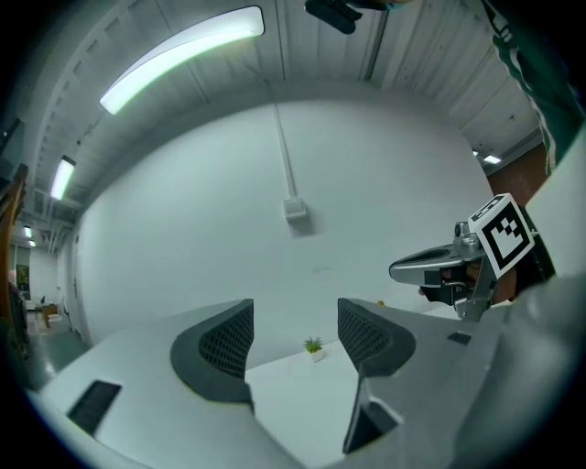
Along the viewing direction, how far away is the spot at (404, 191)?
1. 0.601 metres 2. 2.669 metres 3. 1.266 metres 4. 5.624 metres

1. 0.601 metres

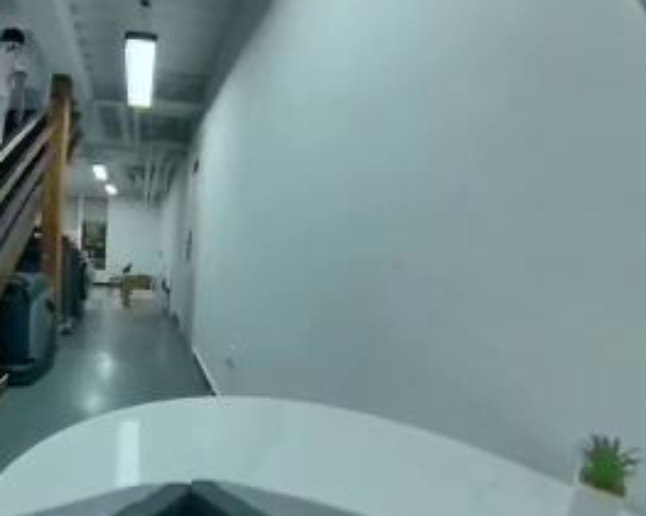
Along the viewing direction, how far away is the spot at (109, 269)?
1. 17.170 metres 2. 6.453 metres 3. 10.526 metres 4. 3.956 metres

4. 3.956 metres

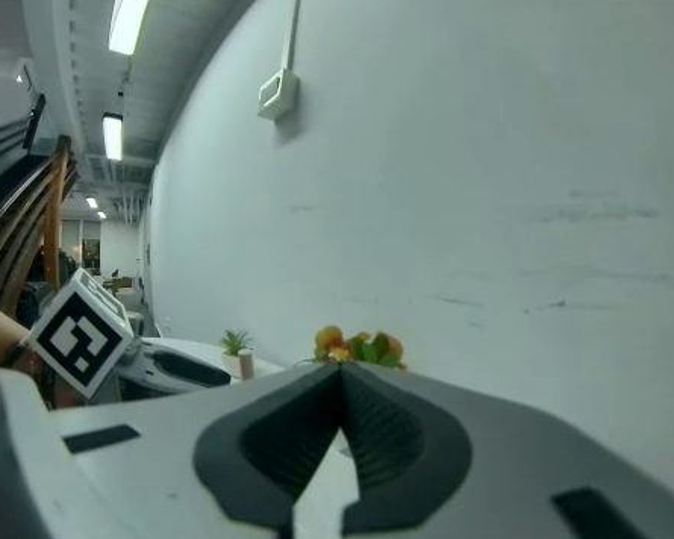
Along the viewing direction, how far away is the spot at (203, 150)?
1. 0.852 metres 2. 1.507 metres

1. 0.852 metres

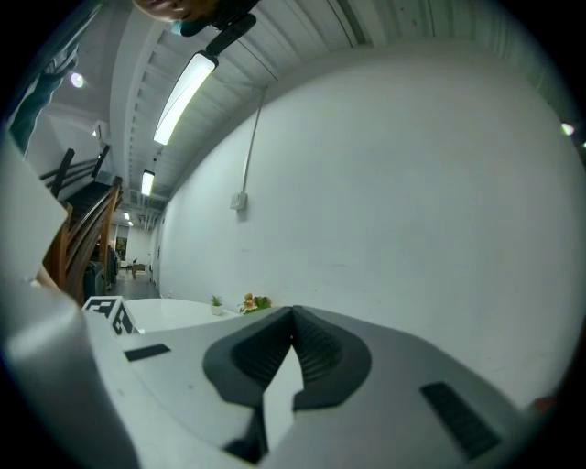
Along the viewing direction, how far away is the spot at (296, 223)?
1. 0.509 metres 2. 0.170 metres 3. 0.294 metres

1. 0.509 metres

